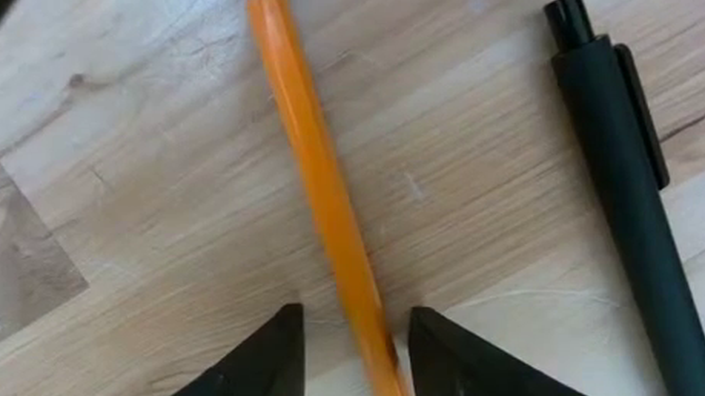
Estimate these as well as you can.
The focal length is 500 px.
In the picture, would the black pen at (633,226) be moved right or left to get to the orange pencil at (335,240)?
left

Which vertical direction in the image takes the gripper away from the black pen at (633,226), down or up?
down

